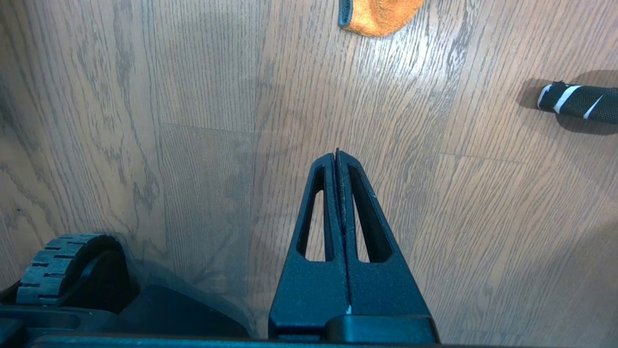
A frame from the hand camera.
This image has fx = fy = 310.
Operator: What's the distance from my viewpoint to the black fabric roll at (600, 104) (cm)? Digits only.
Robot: 30.7
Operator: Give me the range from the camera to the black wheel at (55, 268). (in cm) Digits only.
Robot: 38.1
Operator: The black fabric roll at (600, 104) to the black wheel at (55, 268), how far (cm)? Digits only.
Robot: 64.5
